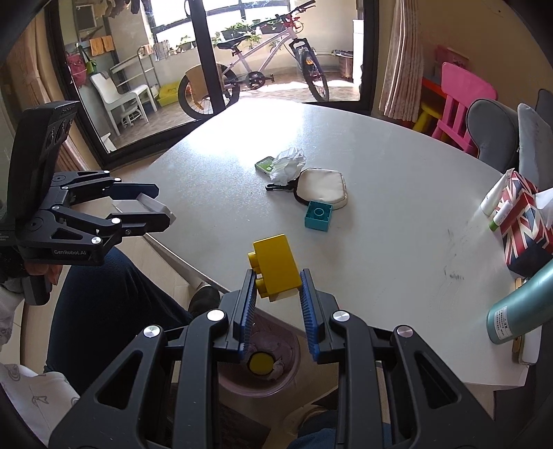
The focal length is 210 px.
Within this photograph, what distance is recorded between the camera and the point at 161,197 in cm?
36.1

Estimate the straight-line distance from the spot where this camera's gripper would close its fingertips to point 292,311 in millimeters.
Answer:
109

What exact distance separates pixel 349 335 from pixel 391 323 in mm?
178

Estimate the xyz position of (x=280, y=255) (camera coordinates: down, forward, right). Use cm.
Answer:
(1.7, 11.5, 0.2)

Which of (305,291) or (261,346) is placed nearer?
(305,291)

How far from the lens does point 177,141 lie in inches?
53.86

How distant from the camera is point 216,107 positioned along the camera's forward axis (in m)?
1.24

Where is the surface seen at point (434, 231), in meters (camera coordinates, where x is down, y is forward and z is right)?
(0.012, 0.257, 0.238)

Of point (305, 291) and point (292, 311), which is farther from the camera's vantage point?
point (292, 311)

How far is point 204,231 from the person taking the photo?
11.78 inches

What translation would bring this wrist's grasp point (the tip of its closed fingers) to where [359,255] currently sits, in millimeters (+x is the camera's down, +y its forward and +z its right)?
(3, 122, 103)

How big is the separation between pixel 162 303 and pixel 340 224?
37.5 centimetres

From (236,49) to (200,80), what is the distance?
0.36m

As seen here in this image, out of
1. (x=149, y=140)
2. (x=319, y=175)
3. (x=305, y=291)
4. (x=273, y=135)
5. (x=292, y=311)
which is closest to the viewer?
(x=305, y=291)

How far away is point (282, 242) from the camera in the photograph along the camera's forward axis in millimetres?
118

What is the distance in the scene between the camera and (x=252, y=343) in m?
0.56

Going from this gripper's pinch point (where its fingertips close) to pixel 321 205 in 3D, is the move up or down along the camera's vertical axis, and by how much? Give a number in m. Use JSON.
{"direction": "up", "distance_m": 0.061}

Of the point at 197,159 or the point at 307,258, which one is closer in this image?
the point at 307,258

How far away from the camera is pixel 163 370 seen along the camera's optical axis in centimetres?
5.4

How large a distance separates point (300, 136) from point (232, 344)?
443 millimetres

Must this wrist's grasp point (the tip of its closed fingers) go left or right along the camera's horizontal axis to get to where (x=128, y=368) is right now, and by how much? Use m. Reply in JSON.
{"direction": "left", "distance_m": 0.051}

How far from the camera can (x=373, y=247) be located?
0.839 feet

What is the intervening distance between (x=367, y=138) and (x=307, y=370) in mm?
644

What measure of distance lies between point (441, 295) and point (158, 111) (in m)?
3.03

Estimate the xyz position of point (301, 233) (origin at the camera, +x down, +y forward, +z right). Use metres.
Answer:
(0.013, 0.281, 0.033)

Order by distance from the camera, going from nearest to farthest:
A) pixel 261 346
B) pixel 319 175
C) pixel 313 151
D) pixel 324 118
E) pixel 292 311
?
pixel 292 311, pixel 319 175, pixel 313 151, pixel 324 118, pixel 261 346

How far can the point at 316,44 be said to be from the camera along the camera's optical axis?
191.0cm
